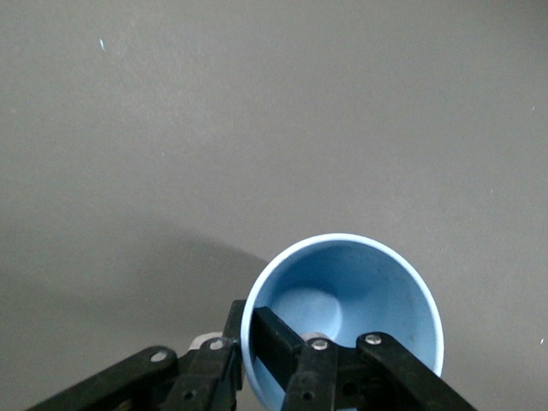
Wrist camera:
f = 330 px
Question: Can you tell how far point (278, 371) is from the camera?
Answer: Approximately 3.8 inches.

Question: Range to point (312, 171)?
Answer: Approximately 10.4 inches.

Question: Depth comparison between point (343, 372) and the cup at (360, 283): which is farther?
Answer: The cup at (360, 283).

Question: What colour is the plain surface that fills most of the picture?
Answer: grey

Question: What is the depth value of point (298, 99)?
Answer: Approximately 10.4 inches.

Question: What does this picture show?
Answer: A black robotic gripper is at the rim of a light blue cup against a plain grey surface.

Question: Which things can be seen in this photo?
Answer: a cup, black gripper fingers, a plain surface

